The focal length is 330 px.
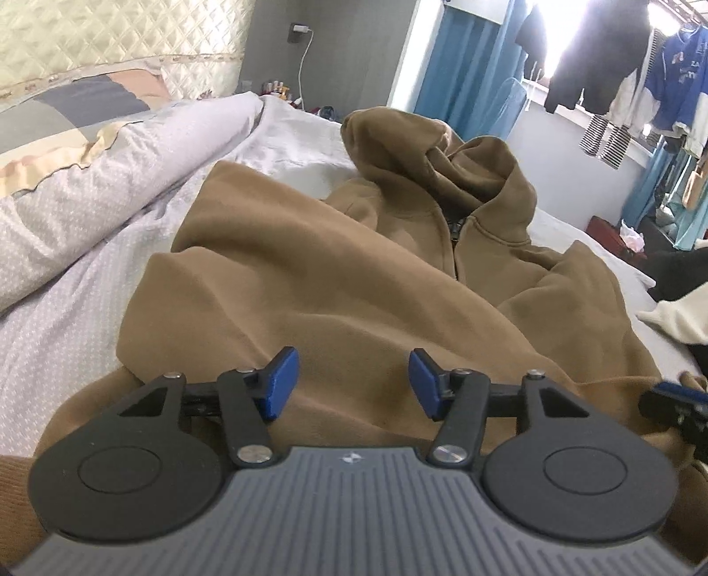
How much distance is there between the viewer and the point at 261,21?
2.910 ft

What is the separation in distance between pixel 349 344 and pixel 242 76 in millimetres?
1156

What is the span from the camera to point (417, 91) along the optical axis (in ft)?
5.846

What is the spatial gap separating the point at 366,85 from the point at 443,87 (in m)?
0.883

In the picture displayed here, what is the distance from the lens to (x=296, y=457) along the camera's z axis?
2.37 inches

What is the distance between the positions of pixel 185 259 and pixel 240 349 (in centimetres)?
6.7

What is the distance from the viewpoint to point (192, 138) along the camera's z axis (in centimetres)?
37.9

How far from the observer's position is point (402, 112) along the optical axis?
0.423m

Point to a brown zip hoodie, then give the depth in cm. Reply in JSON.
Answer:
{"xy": [354, 265], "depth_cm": 21.6}

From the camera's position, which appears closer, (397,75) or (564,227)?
(564,227)

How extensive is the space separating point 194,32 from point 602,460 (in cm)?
103.9

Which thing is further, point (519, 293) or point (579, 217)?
point (579, 217)

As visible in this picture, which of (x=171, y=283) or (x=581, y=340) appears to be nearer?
(x=171, y=283)

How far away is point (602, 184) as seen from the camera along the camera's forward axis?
183.5 cm

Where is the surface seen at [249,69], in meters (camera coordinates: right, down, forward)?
(-0.377, -0.758, 0.983)

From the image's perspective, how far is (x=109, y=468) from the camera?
1.82 inches

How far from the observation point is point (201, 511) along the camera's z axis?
0.042 metres

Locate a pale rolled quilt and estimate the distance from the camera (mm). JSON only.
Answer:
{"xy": [88, 177], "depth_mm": 235}

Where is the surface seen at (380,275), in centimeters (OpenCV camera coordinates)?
(1.7, -0.4, 21.5)
